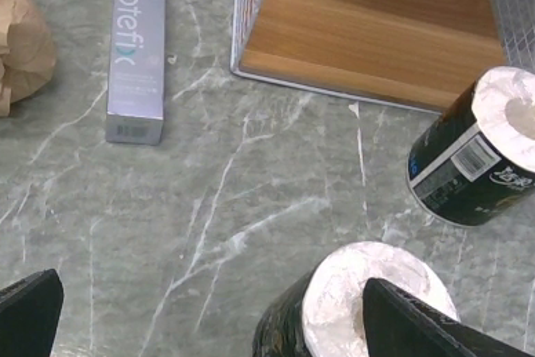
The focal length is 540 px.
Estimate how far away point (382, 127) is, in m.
0.511
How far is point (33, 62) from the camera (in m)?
0.385
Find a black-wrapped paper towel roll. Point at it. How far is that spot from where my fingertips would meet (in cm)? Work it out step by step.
Where the fingertips would meet: pixel (209, 288), depth ≈ 14.9 cm
Black-wrapped paper towel roll: pixel (510, 137), depth ≈ 40.2 cm
Ahead = object depth - fingertip depth = 40.2 - 14.9 = 25.3 cm
Right of the fingertips ≈ 21.5 cm
Down from the fingertips ≈ -8.3 cm
Distance = √(ahead² + right² + down²) = √(25.3² + 21.5² + (-8.3)²) = 34.2 cm
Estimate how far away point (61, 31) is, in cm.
47.1
